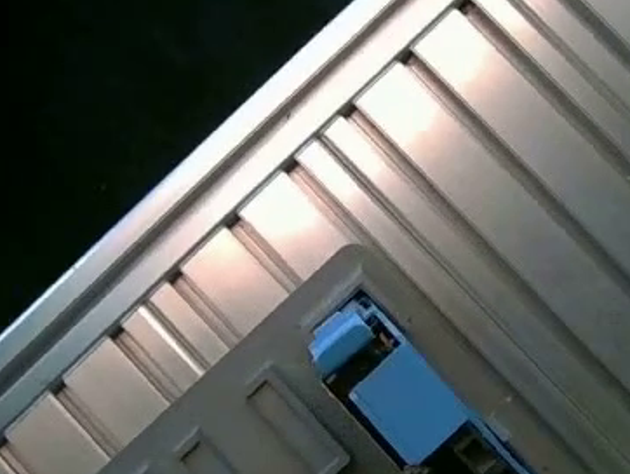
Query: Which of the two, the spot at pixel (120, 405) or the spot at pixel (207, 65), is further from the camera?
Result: The spot at pixel (207, 65).
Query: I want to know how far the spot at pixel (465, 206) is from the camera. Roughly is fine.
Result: 0.33 m.
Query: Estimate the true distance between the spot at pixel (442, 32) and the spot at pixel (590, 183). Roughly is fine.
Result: 0.10 m.
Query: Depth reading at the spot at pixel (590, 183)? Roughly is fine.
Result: 0.33 m.
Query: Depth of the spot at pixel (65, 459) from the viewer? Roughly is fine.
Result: 0.34 m.
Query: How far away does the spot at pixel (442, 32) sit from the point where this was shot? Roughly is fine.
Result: 0.34 m.
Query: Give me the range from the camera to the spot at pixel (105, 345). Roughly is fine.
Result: 0.34 m.
